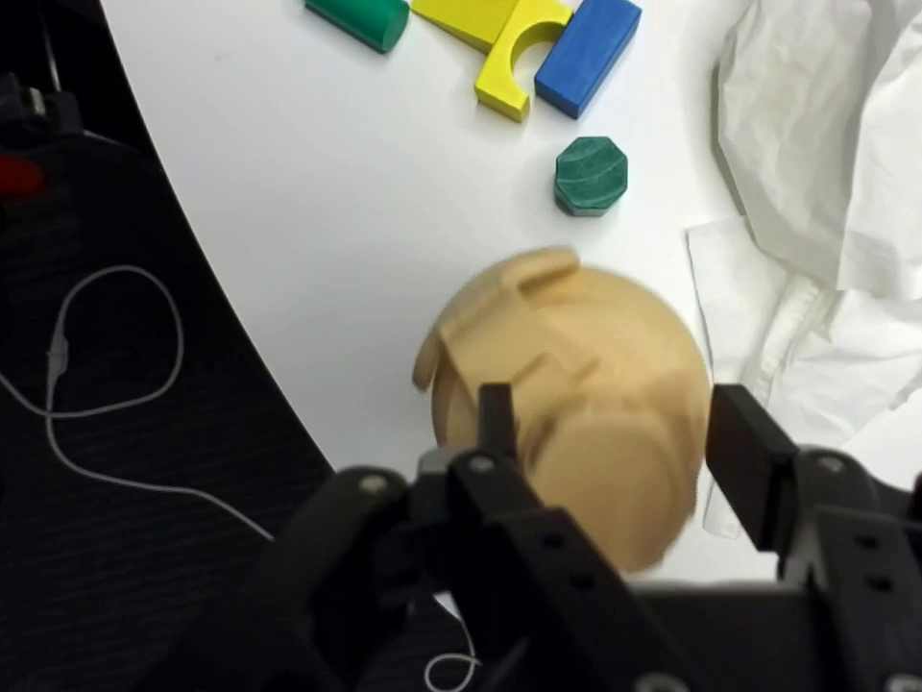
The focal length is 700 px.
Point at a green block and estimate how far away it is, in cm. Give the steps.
Location: (593, 161)
Opposite edges: (591, 136), (591, 215)
Size in the image = 215 − 136 = 79 px
Physical size ≈ 4.2 cm
Distance from the camera = focal length × physical size ÷ size in the image = 700 × 4.2 ÷ 79 = 37.2 cm
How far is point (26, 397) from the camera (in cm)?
134.4
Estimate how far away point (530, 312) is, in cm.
17.7
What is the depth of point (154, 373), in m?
1.318
